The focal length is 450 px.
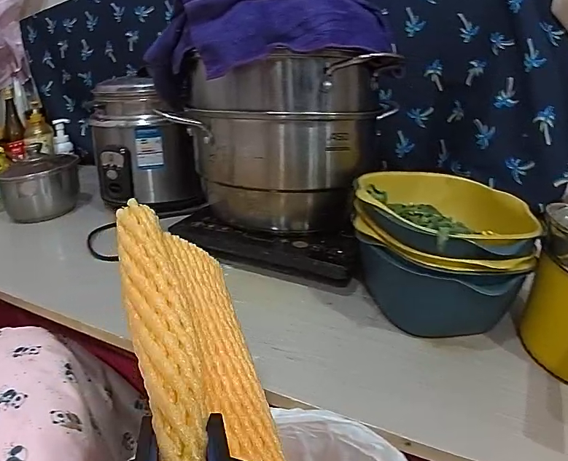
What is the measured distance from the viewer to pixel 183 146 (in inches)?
32.39

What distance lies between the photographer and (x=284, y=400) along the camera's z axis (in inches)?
15.64

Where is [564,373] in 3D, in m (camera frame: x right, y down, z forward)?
(0.332, 0.138, 0.428)

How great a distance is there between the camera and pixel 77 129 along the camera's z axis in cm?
125.1

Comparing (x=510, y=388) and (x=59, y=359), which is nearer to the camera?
(x=510, y=388)

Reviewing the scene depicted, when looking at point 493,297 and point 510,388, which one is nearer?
point 510,388

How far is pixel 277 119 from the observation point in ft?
1.820

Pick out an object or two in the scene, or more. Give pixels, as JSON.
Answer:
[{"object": "ribbed orange foam net sleeve", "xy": [187, 385]}]

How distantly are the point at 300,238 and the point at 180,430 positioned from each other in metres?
0.531

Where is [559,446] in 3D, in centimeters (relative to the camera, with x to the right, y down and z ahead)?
(28.1, 18.2, 34.3)

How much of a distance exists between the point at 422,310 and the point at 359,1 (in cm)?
40.5

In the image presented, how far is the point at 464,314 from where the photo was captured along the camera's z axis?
1.559 feet

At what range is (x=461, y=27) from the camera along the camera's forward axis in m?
0.742

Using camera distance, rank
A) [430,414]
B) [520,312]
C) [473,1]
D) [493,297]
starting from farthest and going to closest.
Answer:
[473,1] → [520,312] → [493,297] → [430,414]

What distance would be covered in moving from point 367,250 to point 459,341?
0.502 ft

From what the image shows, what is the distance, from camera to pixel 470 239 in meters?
0.423

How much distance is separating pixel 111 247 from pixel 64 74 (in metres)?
0.760

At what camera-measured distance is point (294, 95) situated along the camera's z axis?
543mm
